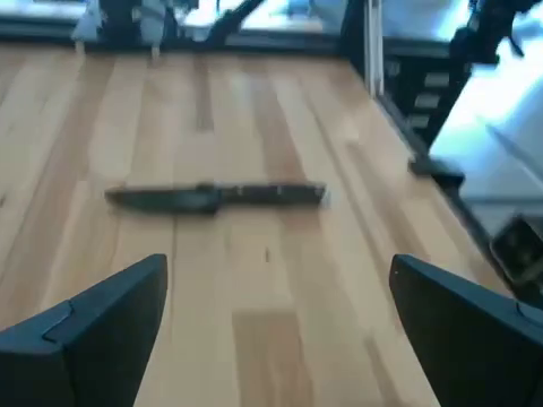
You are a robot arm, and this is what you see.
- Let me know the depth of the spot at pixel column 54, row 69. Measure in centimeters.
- The camera is separated from the spot at pixel column 54, row 69 by 47.4 cm.
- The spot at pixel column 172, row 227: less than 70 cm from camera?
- yes
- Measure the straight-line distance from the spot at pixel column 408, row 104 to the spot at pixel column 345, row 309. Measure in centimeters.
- Straight-line distance, the spot at pixel column 408, row 104 to the spot at pixel column 345, row 309: 51.6 cm.
